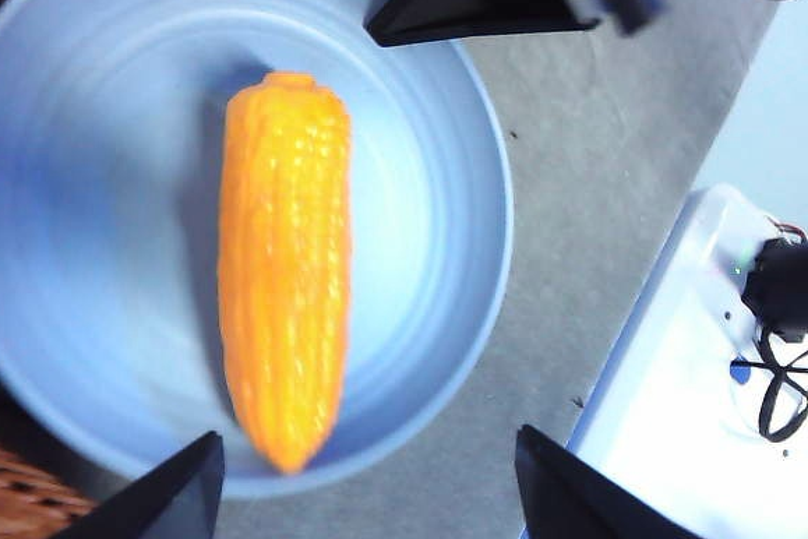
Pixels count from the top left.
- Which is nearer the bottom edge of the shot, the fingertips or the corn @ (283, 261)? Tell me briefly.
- The fingertips are closer to the bottom edge than the corn @ (283, 261).
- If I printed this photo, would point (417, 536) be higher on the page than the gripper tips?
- No.
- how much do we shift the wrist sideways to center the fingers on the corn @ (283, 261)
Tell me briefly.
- About 3.3 cm left, I think.
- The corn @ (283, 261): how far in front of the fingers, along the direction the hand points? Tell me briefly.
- About 11.1 cm.
